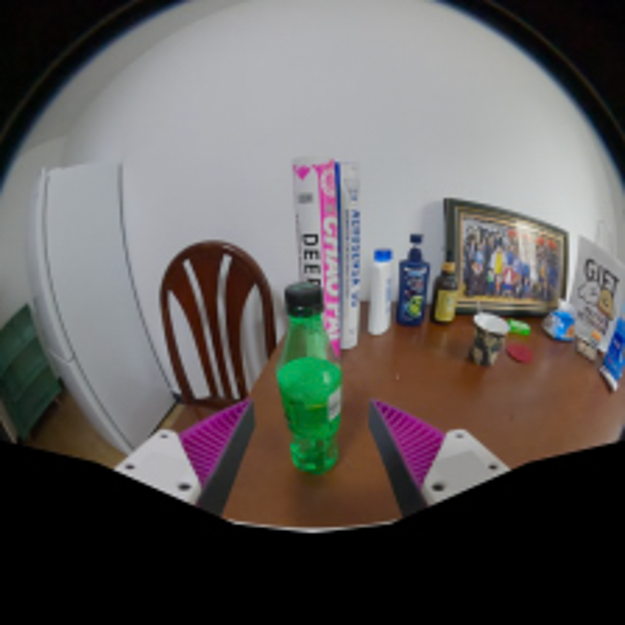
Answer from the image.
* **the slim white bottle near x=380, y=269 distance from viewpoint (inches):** 21
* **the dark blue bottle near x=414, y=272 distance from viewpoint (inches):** 22
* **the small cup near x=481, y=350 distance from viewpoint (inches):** 17
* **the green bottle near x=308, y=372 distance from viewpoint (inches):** 8
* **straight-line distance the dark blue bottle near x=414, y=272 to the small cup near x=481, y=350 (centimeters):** 25
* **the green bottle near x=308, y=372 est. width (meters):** 0.06
